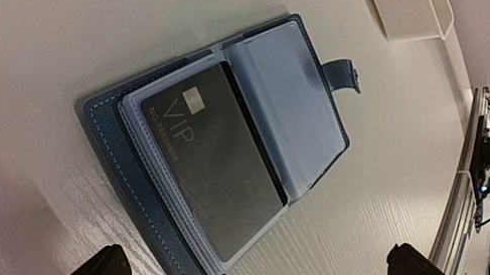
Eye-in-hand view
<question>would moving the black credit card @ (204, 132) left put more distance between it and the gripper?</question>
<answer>yep</answer>
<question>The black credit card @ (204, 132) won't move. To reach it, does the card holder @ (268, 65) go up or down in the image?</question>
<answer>down</answer>
